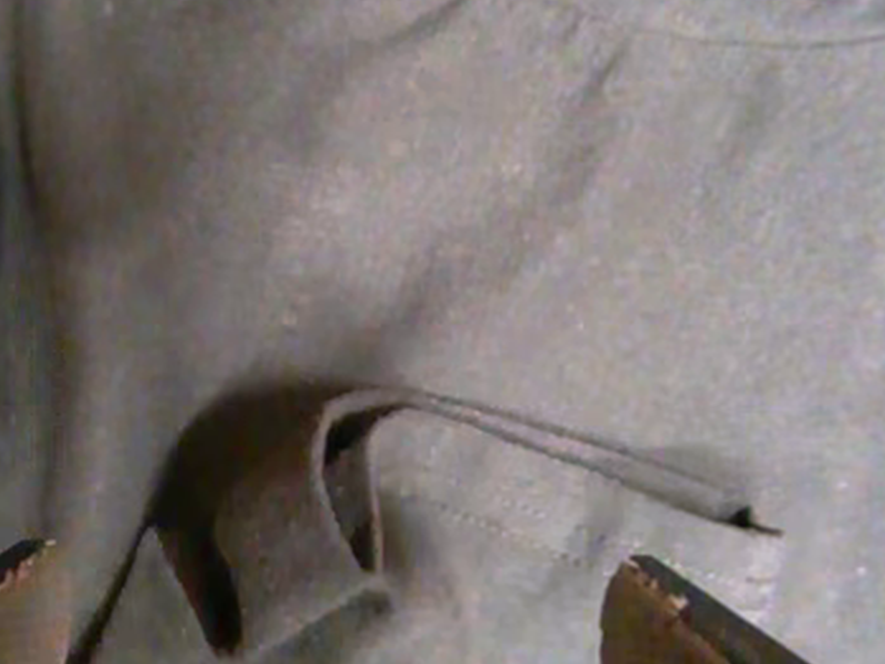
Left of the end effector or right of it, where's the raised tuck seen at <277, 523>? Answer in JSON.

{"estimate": "left"}

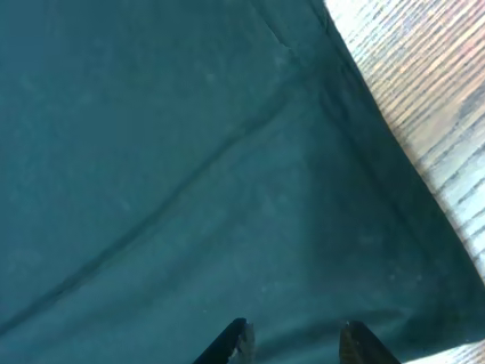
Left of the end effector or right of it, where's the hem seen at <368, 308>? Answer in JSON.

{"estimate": "right"}

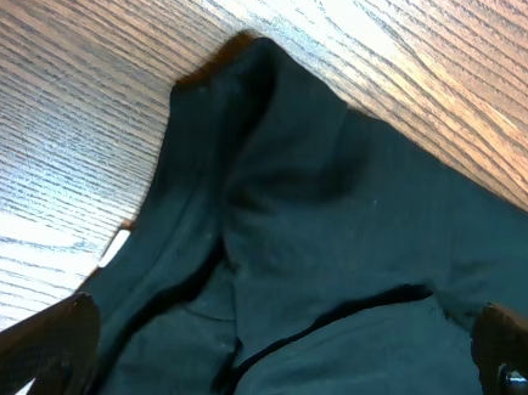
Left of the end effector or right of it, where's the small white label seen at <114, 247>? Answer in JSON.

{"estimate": "left"}

